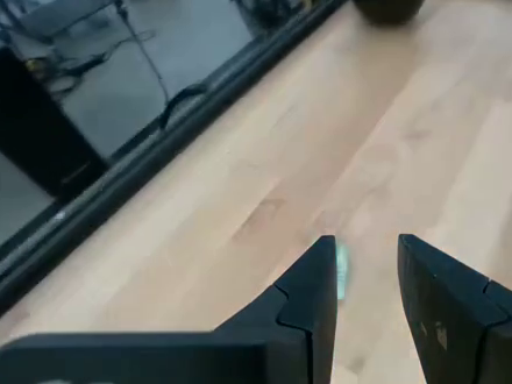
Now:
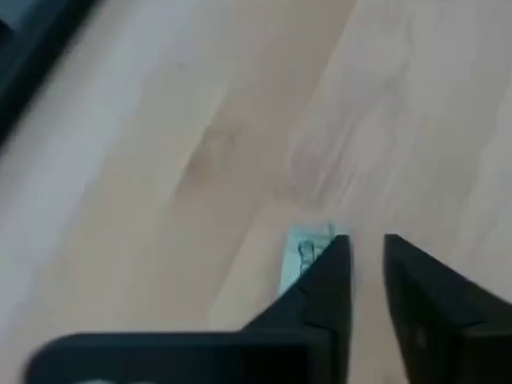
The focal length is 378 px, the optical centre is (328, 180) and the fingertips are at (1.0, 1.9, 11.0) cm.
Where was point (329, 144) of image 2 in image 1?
[337, 217]
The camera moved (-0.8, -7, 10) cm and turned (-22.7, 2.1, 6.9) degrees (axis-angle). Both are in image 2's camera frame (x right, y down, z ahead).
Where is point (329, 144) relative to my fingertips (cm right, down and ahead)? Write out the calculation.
Same point in image 1: (337, 217)
Lens distortion: small
Corrected for the turn = (337, 217) rotated by (22.7, -2.1, -6.9) degrees = (318, 63)
Shift in y = 63 - 144 = -81 px
Pixels from centre = 63 - 180 = -117 px
Depth = (focal length · move down - pixels from centre · move ahead) / shift = (378 · (-7) - (-117) · 10) / (-81) = (-2646 - (-1170)) / (-81) = -1476 / (-81) = 18.2 cm
Right of the camera = (x - centre x) · depth / focal length = (329 - 328) · 18.2 / 378 = 0.0 cm
Down from the camera = (y - centre y) · depth / focal length = (144 - 180) · 18.2 / 378 = -1.7 cm
Offset = (right, down, depth) - fingertips = (0.0, -1.7, 18.2) - (1.0, 1.9, 11.0) = (-1.0, -3.6, 7.2) cm
Would the fingertips close on that exact spot? no
